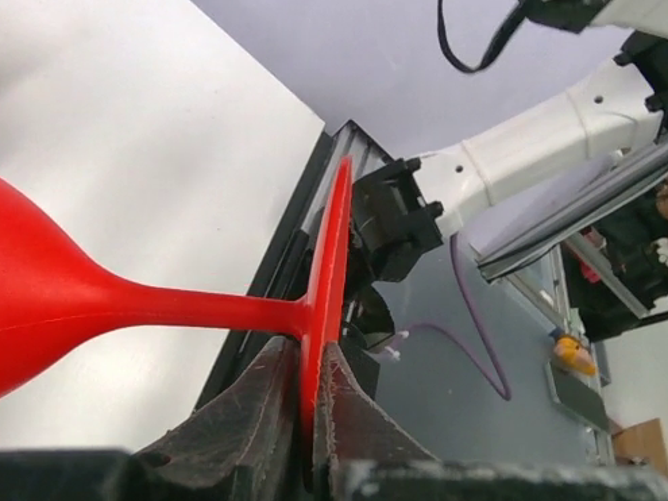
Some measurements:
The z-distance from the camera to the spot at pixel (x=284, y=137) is 70.7 cm.
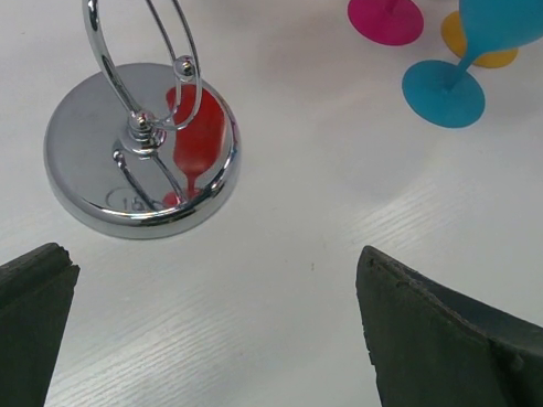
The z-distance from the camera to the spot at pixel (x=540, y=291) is 36.9 cm.
